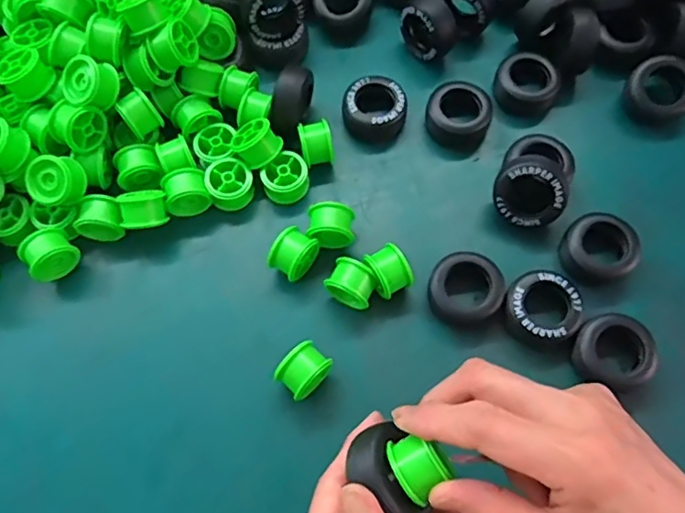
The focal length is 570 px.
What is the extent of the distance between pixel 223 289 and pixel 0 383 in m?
0.162

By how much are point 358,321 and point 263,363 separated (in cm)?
7.1

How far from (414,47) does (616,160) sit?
18.5cm

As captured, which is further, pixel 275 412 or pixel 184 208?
pixel 184 208

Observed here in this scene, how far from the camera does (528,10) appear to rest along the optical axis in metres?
0.459

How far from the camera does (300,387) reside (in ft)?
1.167

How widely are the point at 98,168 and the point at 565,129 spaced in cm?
35.5

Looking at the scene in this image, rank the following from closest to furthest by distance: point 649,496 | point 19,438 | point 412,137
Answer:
point 649,496, point 19,438, point 412,137

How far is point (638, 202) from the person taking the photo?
0.434 m

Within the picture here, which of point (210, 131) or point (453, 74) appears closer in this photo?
point (210, 131)

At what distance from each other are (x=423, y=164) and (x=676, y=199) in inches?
7.54

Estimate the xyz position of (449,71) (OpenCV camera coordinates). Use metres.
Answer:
(0.090, -0.156, 0.483)

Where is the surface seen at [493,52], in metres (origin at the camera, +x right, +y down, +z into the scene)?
(0.127, -0.172, 0.483)

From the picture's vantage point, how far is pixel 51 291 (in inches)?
16.31

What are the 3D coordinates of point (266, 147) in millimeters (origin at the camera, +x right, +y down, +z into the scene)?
(-55, -79, 418)

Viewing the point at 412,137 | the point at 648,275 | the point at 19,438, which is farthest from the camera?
the point at 412,137

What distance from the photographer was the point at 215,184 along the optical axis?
41.1cm

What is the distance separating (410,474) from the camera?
26.9 centimetres

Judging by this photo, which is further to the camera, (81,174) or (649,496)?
(81,174)

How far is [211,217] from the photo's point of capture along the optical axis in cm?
43.0

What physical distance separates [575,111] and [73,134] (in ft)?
1.242

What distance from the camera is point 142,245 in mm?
422

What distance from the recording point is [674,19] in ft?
1.431
